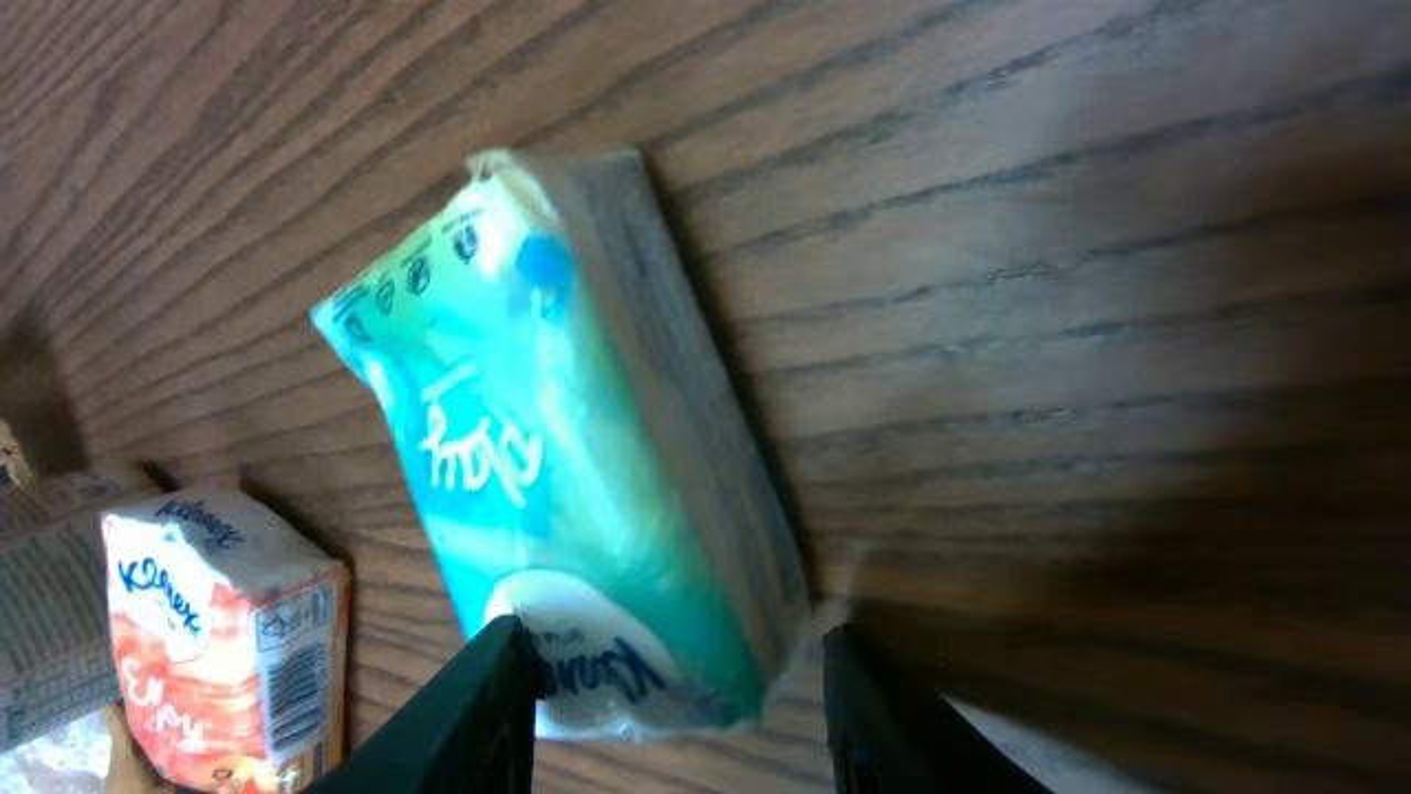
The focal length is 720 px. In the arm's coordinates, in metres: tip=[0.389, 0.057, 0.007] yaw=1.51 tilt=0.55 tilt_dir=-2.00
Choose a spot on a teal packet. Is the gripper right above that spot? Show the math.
Teal packet: pixel (516, 331)
Going straight down, the gripper lands at: (697, 656)
Gap right in the image ≈ -0.019 m
Gap up in the image ≈ 0.044 m
Image right, in the arm's axes = (cos(yaw), sin(yaw)) = (cos(1.51), sin(1.51)) = (0.061, 0.998)
Image up, in the arm's axes = (-sin(yaw), cos(yaw)) = (-0.998, 0.061)
Move = gap right × image right + gap up × image up = -0.019 × (0.061, 0.998) + 0.044 × (-0.998, 0.061) = (-0.045, -0.016) m
Target = tip + move = (0.389, 0.057) + (-0.045, -0.016) = (0.344, 0.041) m
Length of the move = √((-0.045)² + (-0.016)²) = 0.048 m
Lined up (within 0.02 m)? 0.048 ≥ 0.02, so no
